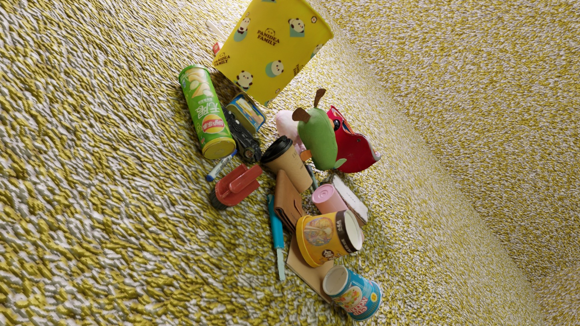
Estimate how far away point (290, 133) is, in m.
1.178
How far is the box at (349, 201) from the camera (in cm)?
122.1
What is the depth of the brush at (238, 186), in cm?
84.2
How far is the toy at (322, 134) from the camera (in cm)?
119.2
